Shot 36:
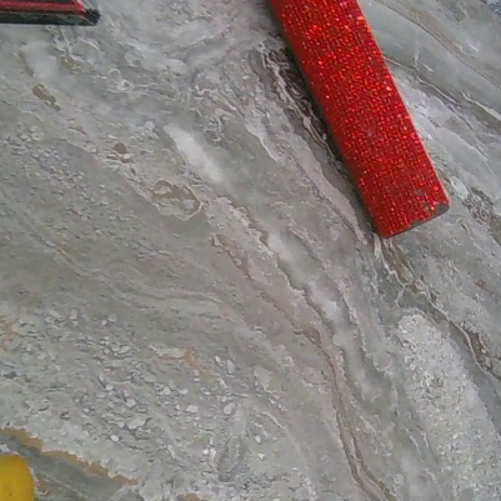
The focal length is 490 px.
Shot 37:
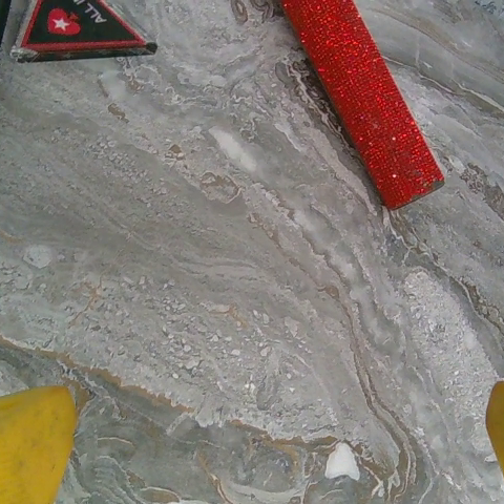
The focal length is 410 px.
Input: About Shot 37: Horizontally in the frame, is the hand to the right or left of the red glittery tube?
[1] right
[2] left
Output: [2]
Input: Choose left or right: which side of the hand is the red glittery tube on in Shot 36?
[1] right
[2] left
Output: [1]
